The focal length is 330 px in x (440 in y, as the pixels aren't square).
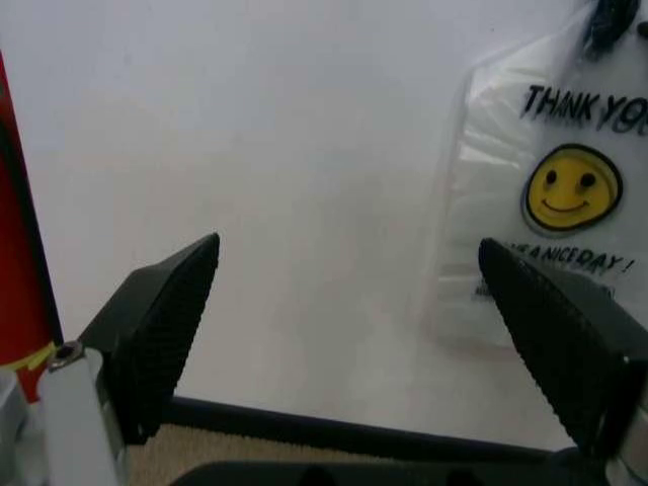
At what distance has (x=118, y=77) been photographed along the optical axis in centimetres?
46.2

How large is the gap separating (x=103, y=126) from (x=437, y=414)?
0.641 m

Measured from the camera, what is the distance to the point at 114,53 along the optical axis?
1.487 feet

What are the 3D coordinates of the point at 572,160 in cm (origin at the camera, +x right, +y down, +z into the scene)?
(31.9, -8.1, 41.6)

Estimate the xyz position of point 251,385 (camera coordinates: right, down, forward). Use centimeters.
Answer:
(-12.7, 18.9, 59.2)

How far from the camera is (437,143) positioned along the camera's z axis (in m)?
0.448

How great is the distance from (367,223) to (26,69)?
52.1cm

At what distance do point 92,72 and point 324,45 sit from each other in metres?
0.333

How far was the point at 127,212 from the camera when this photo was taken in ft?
1.709

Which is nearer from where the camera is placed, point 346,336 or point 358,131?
point 358,131

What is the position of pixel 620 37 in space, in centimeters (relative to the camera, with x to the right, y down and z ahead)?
(34.9, -18.2, 38.3)

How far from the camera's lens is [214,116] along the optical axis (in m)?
0.466

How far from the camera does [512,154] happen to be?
0.417 meters

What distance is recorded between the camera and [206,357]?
1.918 ft

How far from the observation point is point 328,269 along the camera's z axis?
516mm

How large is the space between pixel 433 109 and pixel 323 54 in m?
0.156

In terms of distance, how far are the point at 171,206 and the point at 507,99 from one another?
48.4 centimetres

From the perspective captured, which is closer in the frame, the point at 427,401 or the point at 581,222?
the point at 581,222

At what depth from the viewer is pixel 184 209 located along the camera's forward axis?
51.0cm

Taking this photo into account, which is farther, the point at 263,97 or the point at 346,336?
the point at 346,336

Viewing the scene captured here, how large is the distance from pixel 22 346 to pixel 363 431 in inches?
24.89
